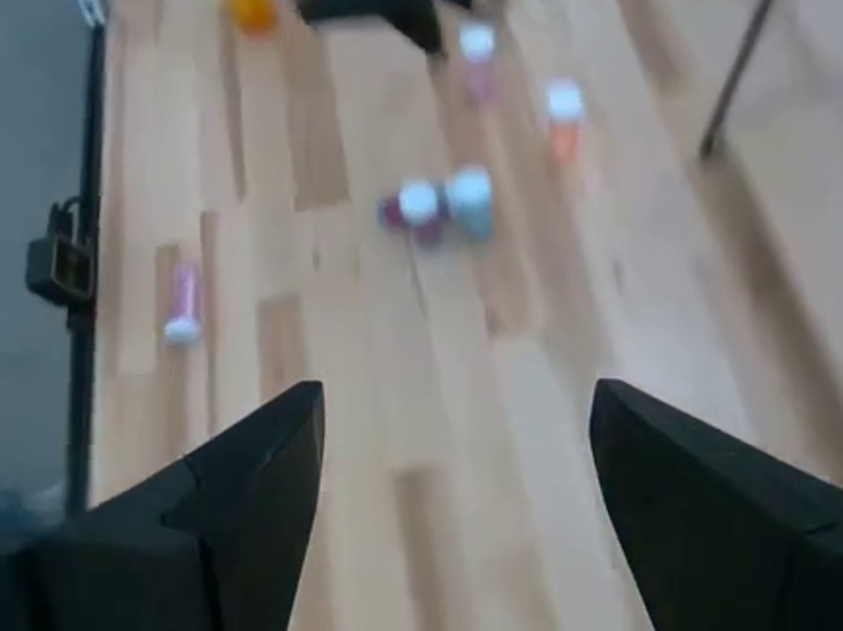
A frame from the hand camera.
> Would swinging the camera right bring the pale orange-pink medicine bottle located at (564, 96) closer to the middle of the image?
yes
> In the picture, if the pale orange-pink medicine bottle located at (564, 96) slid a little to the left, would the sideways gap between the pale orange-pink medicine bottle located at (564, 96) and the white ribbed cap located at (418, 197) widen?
no
